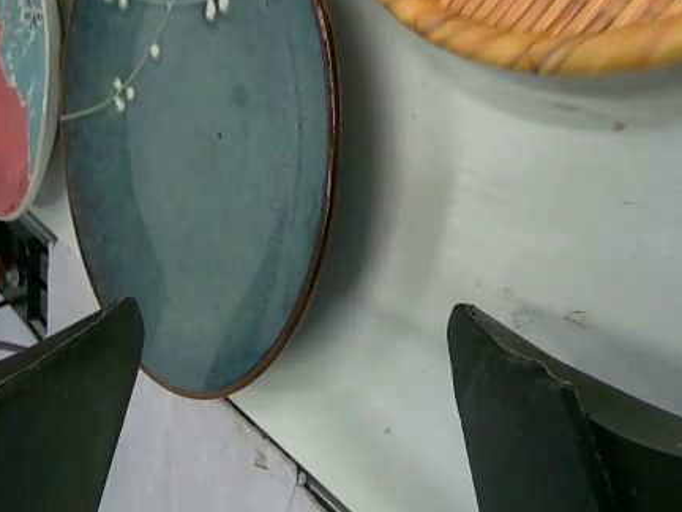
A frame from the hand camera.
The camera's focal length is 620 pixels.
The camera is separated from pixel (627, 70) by 123 mm.
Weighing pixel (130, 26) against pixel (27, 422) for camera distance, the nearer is pixel (27, 422).
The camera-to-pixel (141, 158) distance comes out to 305 mm.
